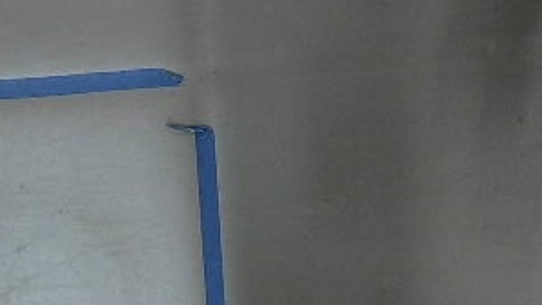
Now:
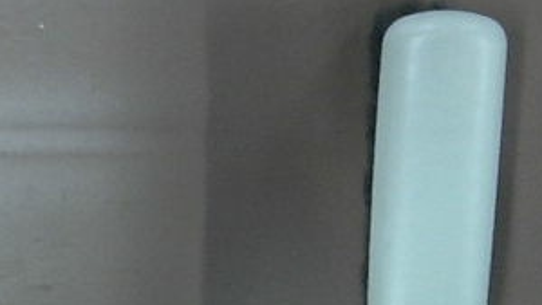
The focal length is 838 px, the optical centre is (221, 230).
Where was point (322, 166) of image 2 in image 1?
out of view
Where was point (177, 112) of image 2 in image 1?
out of view
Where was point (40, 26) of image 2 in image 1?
out of view
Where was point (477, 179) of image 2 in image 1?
out of view
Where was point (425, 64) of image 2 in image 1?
out of view
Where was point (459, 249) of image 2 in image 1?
out of view
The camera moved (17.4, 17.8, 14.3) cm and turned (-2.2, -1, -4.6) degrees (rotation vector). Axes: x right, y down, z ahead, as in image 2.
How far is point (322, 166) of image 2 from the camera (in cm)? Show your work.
In image 1: out of view, so can't triangulate
Depth by eye: about 32.5 cm
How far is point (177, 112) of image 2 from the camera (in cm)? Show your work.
In image 1: out of view, so can't triangulate
Depth by eye: about 32.3 cm
